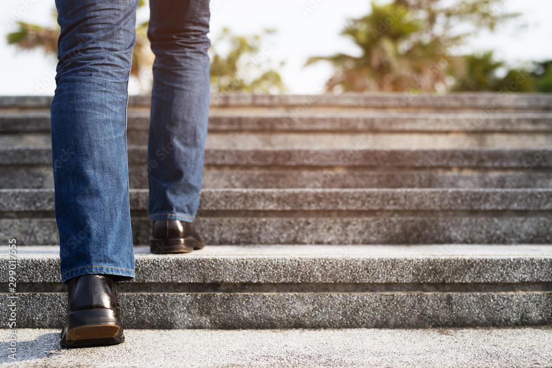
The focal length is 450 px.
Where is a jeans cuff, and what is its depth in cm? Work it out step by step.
Position in the image: (99, 271)
Opposite edges: (61, 273), (135, 274)
Size in the image = sqrt((135 - 61)**2 + (274 - 273)**2) = 74 px
Real size ~ 10.8 cm
Depth = focal length * real size / size in the image = 450 * 10.8 / 74 = 65.7 cm
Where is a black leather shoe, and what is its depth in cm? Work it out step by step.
Position in the image: (92, 313)
Opposite edges: (89, 346), (95, 275)
Size in the image = sqrt((95 - 89)**2 + (346 - 275)**2) = 71 px
Real size ~ 10.2 cm
Depth = focal length * real size / size in the image = 450 * 10.2 / 71 = 64.6 cm
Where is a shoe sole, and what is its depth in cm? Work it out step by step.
Position in the image: (92, 329)
Opposite edges: (62, 335), (120, 325)
Size in the image = sqrt((120 - 62)**2 + (335 - 325)**2) = 59 px
Real size ~ 8.4 cm
Depth = focal length * real size / size in the image = 450 * 8.4 / 59 = 64.1 cm
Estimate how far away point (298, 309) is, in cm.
82.5
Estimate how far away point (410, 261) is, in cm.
84.6
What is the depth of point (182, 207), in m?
0.87
